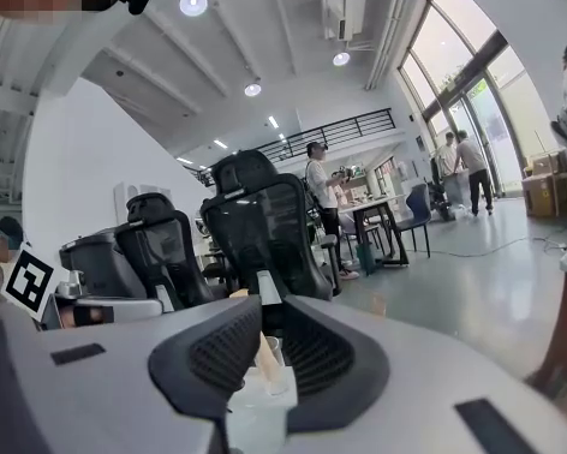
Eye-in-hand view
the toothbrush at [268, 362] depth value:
0.33 meters.
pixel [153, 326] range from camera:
0.06 meters.
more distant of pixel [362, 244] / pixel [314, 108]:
Pixel [314, 108].
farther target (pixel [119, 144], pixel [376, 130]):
Pixel [376, 130].
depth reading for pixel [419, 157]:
4.42 meters.
